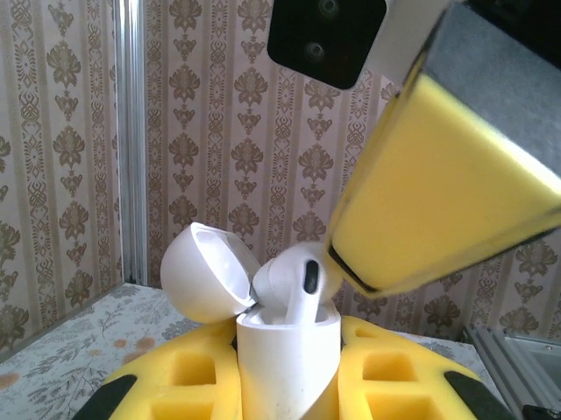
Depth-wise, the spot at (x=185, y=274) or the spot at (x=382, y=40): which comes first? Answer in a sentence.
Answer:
In the comparison between the spot at (x=185, y=274) and the spot at (x=382, y=40), the closer to the camera is the spot at (x=185, y=274).
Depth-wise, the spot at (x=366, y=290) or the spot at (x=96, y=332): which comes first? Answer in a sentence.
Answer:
In the comparison between the spot at (x=366, y=290) and the spot at (x=96, y=332), the closer to the camera is the spot at (x=366, y=290).
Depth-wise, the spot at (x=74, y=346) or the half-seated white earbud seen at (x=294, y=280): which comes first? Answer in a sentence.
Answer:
In the comparison between the spot at (x=74, y=346) and the half-seated white earbud seen at (x=294, y=280), the closer to the camera is the half-seated white earbud seen at (x=294, y=280).
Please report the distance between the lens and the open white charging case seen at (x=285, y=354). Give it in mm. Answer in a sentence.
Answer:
By my estimate, the open white charging case seen at (x=285, y=354) is 59 mm from the camera.
